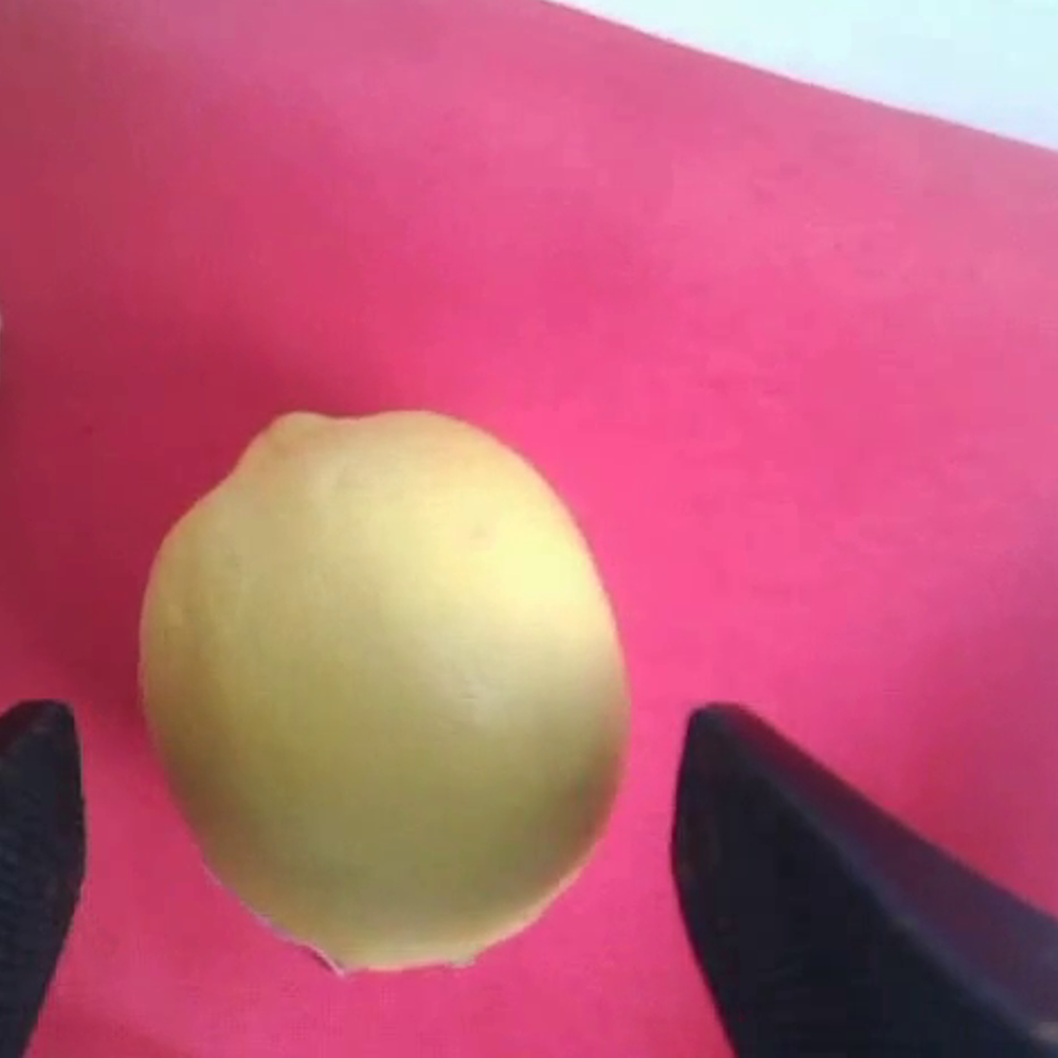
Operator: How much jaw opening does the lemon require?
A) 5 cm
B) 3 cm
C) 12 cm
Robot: A)
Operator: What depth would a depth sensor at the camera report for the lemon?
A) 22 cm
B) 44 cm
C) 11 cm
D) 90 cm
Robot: C)
